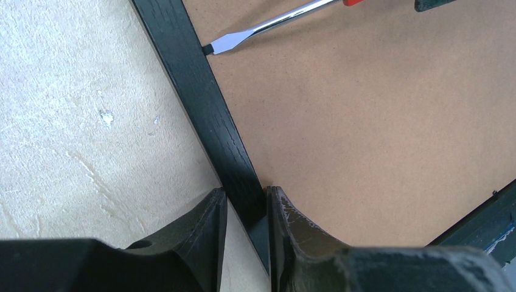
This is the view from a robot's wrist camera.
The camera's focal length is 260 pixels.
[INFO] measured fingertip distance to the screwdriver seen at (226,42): 3 in
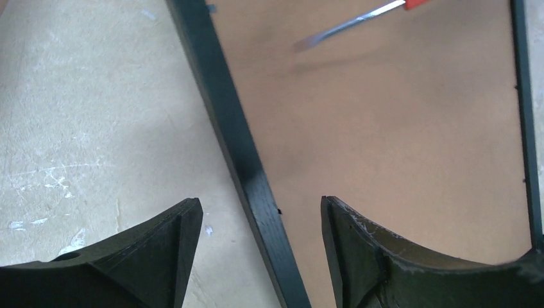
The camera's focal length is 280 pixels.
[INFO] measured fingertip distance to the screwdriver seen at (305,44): 5 in
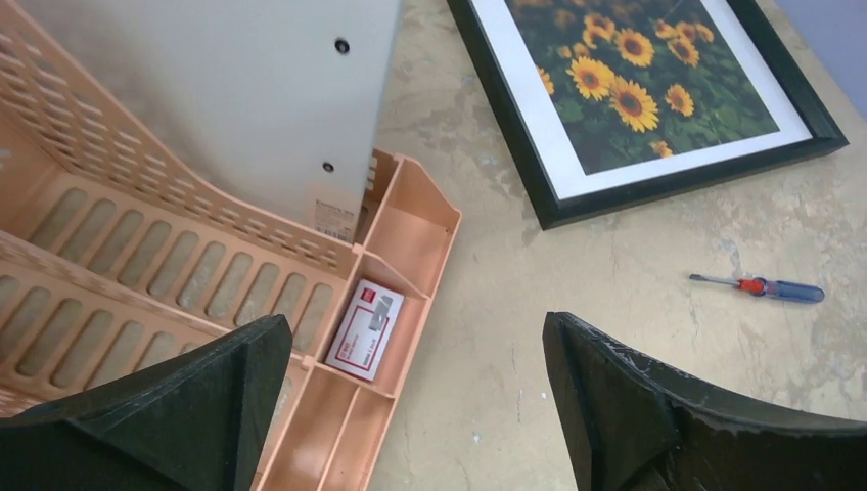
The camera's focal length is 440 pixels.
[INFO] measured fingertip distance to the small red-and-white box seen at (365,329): 8 in
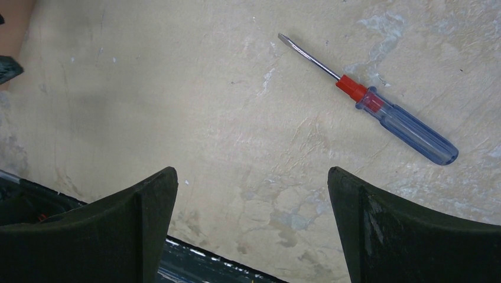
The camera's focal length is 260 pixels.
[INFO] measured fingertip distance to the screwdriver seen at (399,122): 5 in
